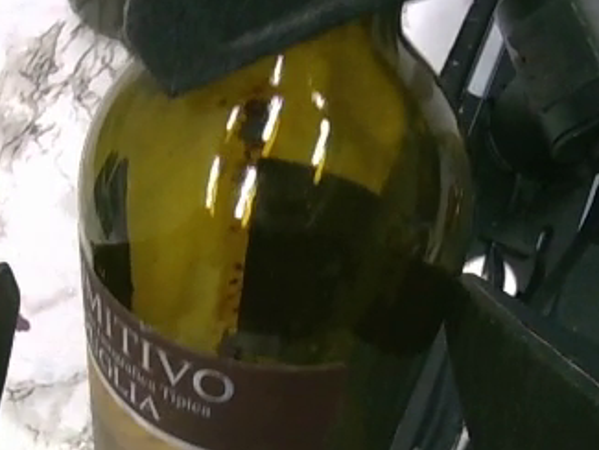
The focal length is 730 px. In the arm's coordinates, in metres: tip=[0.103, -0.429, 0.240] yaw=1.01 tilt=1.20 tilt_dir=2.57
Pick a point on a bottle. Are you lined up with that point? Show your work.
Bottle: pixel (275, 214)
Spot straight below the gripper: (229, 288)
Offset right in the image ≈ 0.006 m
Offset up in the image ≈ 0.003 m
Image right, in the arm's axes = (cos(yaw), sin(yaw)) = (cos(1.01), sin(1.01)) = (0.532, 0.847)
Image up, in the arm's axes = (-sin(yaw), cos(yaw)) = (-0.847, 0.532)
Move = offset right × image right + offset up × image up = 0.006 × (0.532, 0.847) + 0.003 × (-0.847, 0.532) = (0.001, 0.007) m
New position = tip + move = (0.103, -0.429) + (0.001, 0.007) = (0.104, -0.422) m
Distance to move = √(0.001² + 0.007²) = 0.007 m
Lined up (within 0.02 m)? 0.007 < 0.02, so yes
